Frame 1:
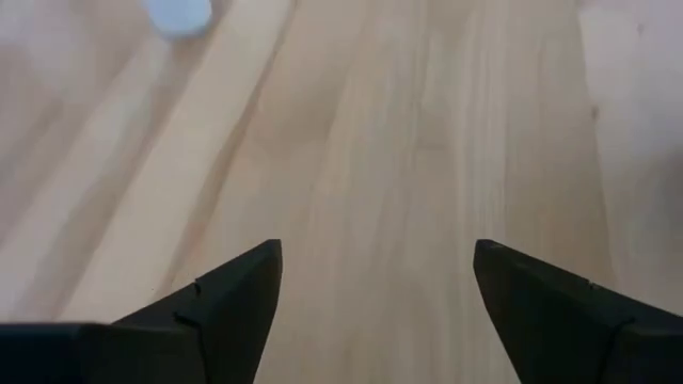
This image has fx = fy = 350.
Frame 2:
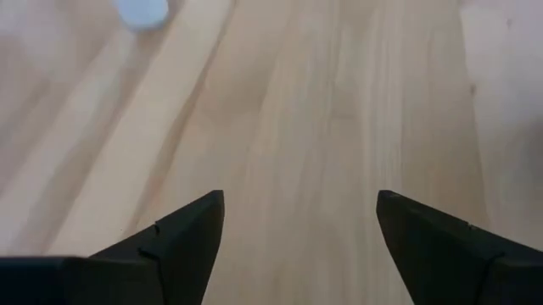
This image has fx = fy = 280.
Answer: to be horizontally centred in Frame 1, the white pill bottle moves right.
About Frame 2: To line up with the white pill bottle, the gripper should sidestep left.
